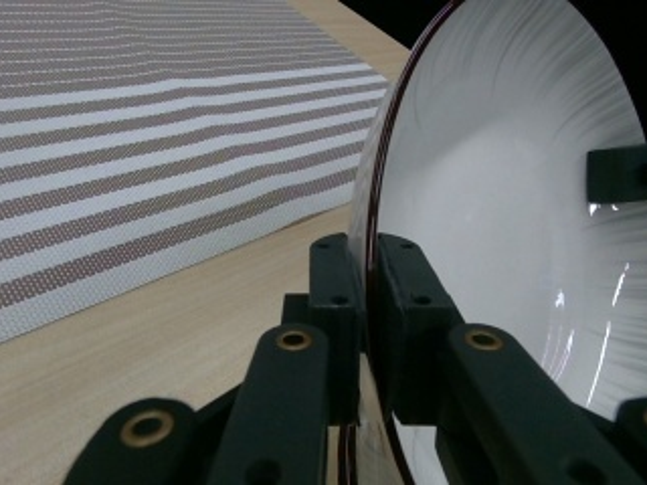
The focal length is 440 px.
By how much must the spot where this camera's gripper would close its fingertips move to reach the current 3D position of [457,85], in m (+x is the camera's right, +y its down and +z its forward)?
(0.035, -0.061, 0.036)

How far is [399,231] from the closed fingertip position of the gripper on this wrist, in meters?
0.037

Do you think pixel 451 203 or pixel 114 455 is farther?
pixel 451 203

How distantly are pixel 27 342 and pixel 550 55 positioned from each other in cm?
22.6

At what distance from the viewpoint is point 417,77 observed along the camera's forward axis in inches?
5.16

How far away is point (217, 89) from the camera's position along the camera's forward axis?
1.078 feet

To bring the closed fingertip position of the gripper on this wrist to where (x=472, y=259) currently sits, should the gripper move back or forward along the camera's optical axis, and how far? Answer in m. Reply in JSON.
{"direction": "forward", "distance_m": 0.057}

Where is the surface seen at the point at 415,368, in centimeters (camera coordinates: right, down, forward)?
(1.6, 2.2, 7.6)

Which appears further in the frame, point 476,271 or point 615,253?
point 615,253

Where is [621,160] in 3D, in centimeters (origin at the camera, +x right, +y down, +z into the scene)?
(12.5, -3.4, 18.1)

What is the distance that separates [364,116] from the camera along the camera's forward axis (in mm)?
378

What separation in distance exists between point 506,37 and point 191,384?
0.173 m

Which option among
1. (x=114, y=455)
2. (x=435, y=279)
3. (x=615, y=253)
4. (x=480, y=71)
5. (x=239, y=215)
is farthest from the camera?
(x=239, y=215)

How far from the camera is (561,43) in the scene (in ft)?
0.532

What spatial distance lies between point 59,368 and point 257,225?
11.8cm

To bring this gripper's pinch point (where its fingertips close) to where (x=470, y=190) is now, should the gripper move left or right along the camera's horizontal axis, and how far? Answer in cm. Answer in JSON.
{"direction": "right", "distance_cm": 4.6}

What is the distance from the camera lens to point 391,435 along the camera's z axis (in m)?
0.077

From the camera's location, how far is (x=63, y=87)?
0.894 ft

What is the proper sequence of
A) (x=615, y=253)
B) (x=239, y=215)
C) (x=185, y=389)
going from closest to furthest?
1. (x=185, y=389)
2. (x=615, y=253)
3. (x=239, y=215)

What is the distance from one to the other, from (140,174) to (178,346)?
109 mm

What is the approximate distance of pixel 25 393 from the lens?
154 millimetres

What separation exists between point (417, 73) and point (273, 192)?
15.2 centimetres

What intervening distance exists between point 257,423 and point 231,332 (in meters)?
0.149

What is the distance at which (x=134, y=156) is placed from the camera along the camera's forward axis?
252mm

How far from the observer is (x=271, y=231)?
0.247 meters

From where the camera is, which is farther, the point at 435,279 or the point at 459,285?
the point at 459,285

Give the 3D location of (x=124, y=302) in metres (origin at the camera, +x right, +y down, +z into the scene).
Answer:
(-0.086, 0.026, 0.190)
